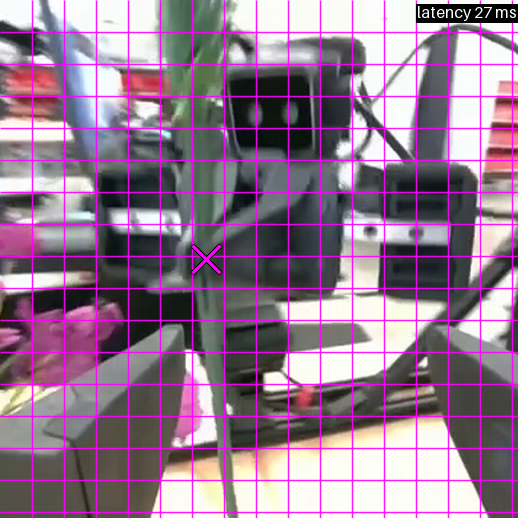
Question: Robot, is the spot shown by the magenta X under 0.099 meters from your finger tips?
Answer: Yep

